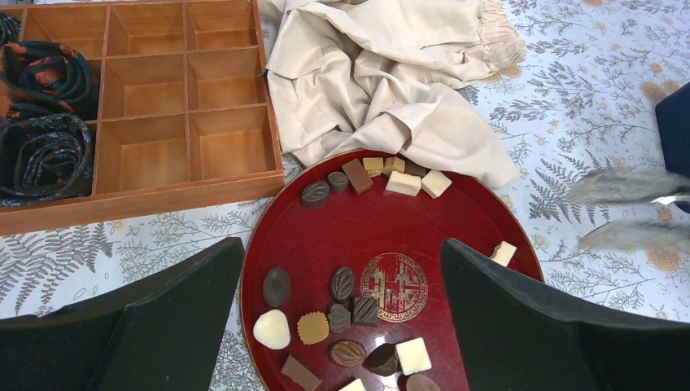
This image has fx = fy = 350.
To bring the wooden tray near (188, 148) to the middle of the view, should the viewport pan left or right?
left
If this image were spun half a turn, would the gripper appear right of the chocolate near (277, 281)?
no
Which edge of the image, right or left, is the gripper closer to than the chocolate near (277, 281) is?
right
